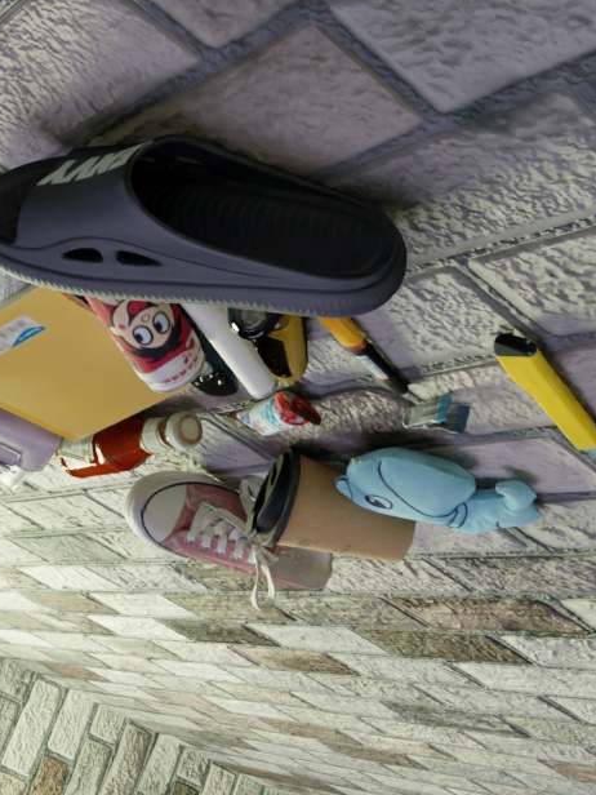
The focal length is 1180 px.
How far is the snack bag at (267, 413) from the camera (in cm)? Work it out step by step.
Opposite edges: (229, 418), (309, 401)
Real size parallel to the image plane ~ 6.9 cm
Size in pixels = sqrt((309 - 229)**2 + (418 - 401)**2) = 82 px
Distance = focal length * real size / size in pixels = 1180 * 6.9 / 82 = 99.3 cm
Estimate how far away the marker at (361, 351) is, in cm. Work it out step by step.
Opposite edges: (333, 317), (405, 394)
Real size parallel to the image plane ~ 7.7 cm
Size in pixels = sqrt((405 - 333)**2 + (394 - 317)**2) = 105 px
Distance = focal length * real size / size in pixels = 1180 * 7.7 / 105 = 86.5 cm
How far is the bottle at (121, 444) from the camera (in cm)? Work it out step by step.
Opposite edges: (61, 467), (200, 418)
Real size parallel to the image plane ~ 14.2 cm
Size in pixels = sqrt((200 - 61)**2 + (467 - 418)**2) = 147 px
Distance = focal length * real size / size in pixels = 1180 * 14.2 / 147 = 114.0 cm
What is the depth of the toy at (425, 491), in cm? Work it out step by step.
Opposite edges: (345, 470), (541, 517)
Real size parallel to the image plane ~ 16.9 cm
Size in pixels = sqrt((541 - 345)**2 + (517 - 470)**2) = 202 px
Distance = focal length * real size / size in pixels = 1180 * 16.9 / 202 = 98.7 cm
